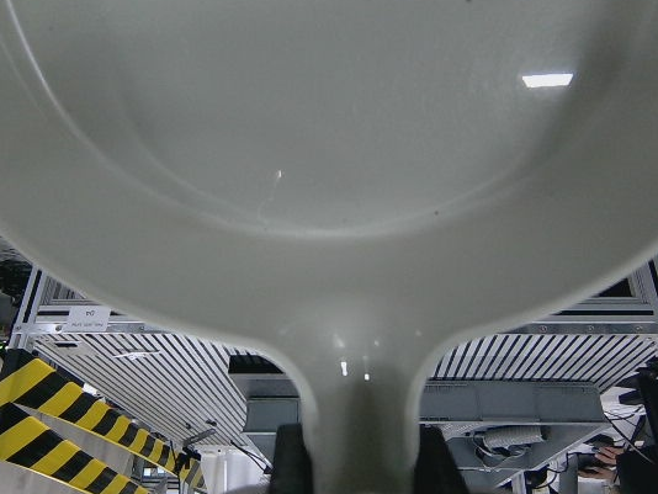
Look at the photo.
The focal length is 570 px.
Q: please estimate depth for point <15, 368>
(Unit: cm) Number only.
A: 102.5
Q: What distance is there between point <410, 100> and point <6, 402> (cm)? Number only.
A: 105.5
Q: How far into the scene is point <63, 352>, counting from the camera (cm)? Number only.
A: 113.2
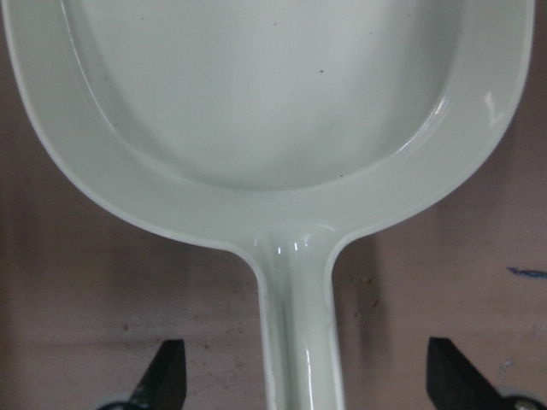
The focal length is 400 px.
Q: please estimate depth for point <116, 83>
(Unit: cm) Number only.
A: 20.5
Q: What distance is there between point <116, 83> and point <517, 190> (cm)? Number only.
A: 22.4
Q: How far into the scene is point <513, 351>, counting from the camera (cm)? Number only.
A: 23.5
